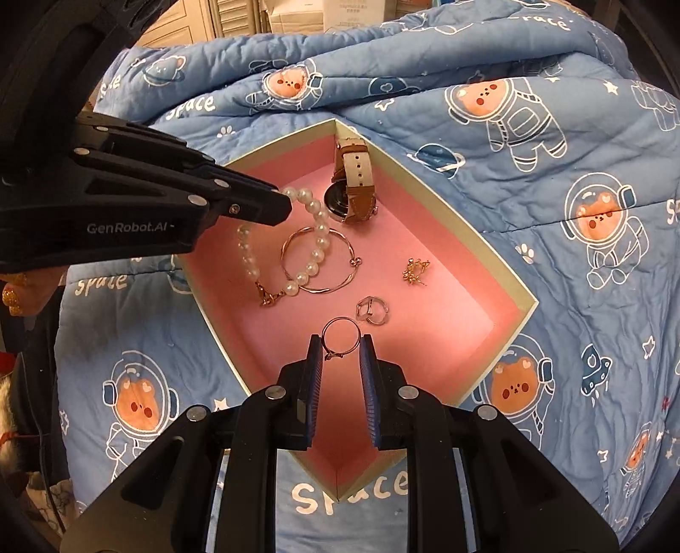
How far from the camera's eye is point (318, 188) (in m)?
0.21

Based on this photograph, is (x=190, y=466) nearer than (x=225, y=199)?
Yes

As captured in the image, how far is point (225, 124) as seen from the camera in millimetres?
233

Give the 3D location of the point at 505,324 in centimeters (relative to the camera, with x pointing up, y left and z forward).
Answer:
(-3.1, -10.3, 13.7)

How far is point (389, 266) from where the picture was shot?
18.0 centimetres

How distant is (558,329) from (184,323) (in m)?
0.29

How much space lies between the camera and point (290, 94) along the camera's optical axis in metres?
0.23

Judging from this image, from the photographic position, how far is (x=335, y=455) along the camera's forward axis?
0.418 feet

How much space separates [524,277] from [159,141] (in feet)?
0.87

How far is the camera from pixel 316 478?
0.08 m

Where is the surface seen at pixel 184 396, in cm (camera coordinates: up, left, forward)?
(-8.0, 10.2, 13.6)

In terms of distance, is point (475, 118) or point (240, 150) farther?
point (240, 150)

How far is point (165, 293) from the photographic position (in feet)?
0.55

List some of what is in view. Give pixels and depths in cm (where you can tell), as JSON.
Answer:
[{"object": "thin gold bangle", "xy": [321, 262]}, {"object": "bracelet", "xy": [322, 238]}, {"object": "jewelry box", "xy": [527, 304], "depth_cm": 12.4}, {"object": "thin ring", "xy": [340, 338]}, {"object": "watch", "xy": [353, 187], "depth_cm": 15.2}]

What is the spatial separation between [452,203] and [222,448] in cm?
22.6

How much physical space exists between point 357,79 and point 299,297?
214 mm

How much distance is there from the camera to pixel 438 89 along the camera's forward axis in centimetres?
18.7

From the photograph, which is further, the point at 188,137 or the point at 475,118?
the point at 188,137
